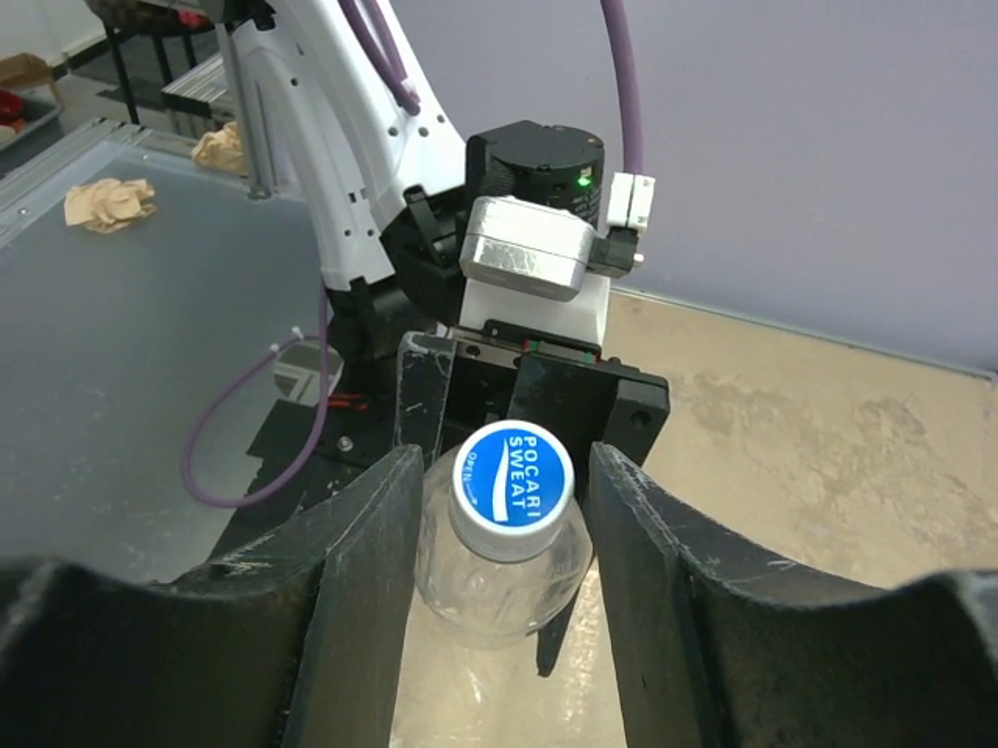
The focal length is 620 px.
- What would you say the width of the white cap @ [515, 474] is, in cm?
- Probably around 2.8 cm.
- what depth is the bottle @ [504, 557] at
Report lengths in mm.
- Roughly 150 mm.
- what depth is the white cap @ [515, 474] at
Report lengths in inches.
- It's about 5.6 in away.
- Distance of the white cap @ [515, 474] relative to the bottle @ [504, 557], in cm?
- Best guess: 2.2 cm.
